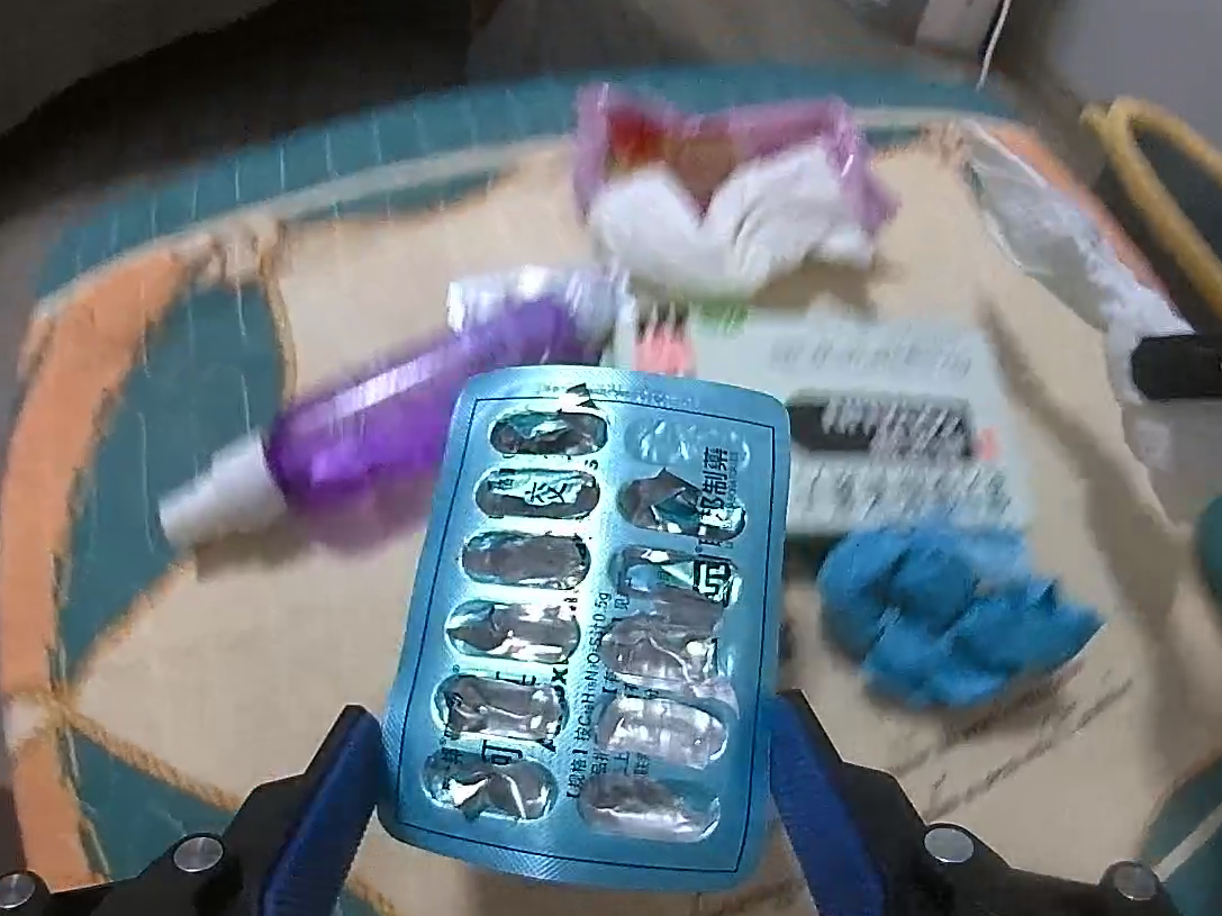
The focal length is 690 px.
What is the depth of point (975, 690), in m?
0.168
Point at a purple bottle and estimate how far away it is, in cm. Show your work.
Pixel: (372, 432)
Edge pixels: (350, 379), (398, 482)
Apparent span = sqrt((398 - 350)**2 + (482 - 379)**2) = 114 px
Actual span ~ 3.2 cm
Distance from the camera = focal length * actual span / apparent span = 690 * 3.2 / 114 = 19.4 cm
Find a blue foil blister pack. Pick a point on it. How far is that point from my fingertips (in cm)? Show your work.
Where the fingertips would meet: pixel (577, 717), depth ~ 13.1 cm
Blue foil blister pack: pixel (578, 726), depth ~ 11.2 cm
Ahead = object depth - fingertip depth = 11.2 - 13.1 = -1.9 cm
Right of the fingertips ~ 0.0 cm
Down from the fingertips ~ -0.3 cm
Distance = sqrt(ahead**2 + right**2 + down**2) = sqrt((-1.9)**2 + 0.0**2 + (-0.3)**2) = 1.9 cm
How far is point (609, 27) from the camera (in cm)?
70.8
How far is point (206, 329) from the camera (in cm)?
21.3
